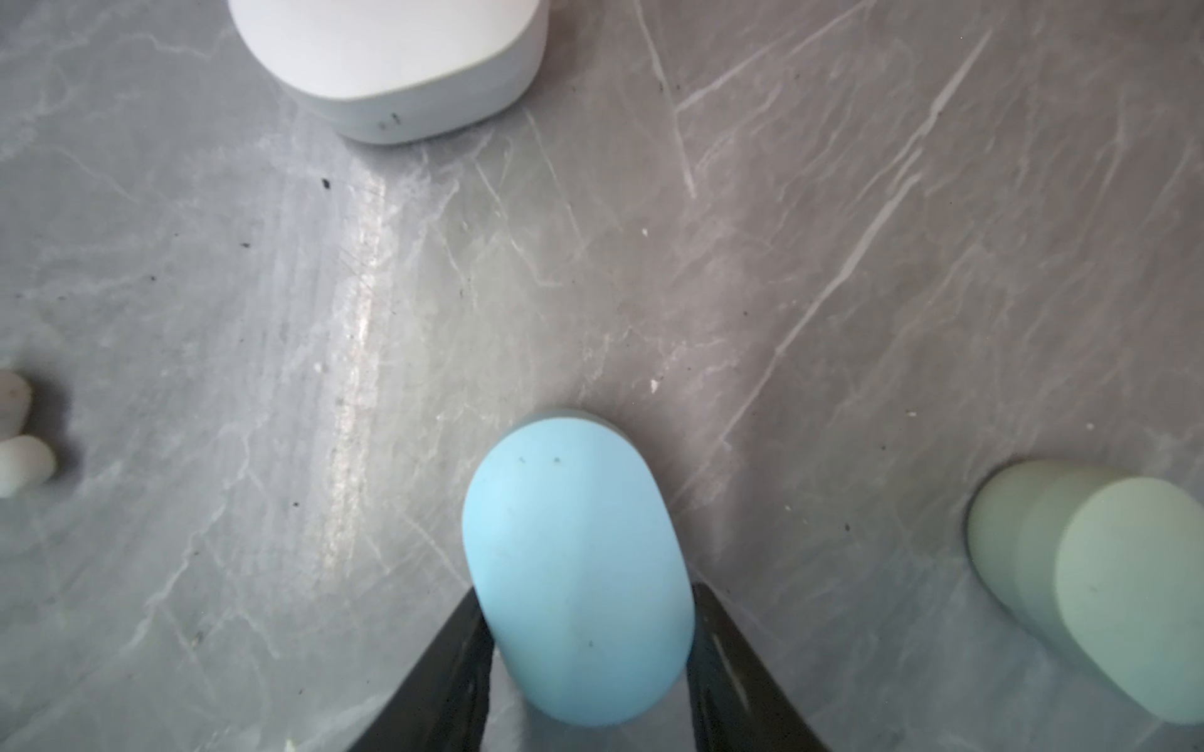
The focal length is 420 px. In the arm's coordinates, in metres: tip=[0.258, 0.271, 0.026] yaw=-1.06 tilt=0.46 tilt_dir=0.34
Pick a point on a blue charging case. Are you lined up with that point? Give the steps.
Blue charging case: pixel (577, 566)
Where the gripper would land: (583, 604)
Offset right in the image ≈ -0.003 m
Offset up in the image ≈ 0.015 m
Image right, in the arm's axes = (cos(yaw), sin(yaw)) = (cos(-1.06), sin(-1.06)) = (0.489, -0.872)
Image up, in the arm's axes = (-sin(yaw), cos(yaw)) = (0.872, 0.489)
Move = offset right × image right + offset up × image up = -0.003 × (0.489, -0.872) + 0.015 × (0.872, 0.489) = (0.012, 0.010) m
New position = tip + move = (0.258, 0.271) + (0.012, 0.010) = (0.270, 0.281) m
Distance to move = √(0.012² + 0.010²) = 0.016 m
Lined up (within 0.02 m)? 0.016 < 0.02, so yes
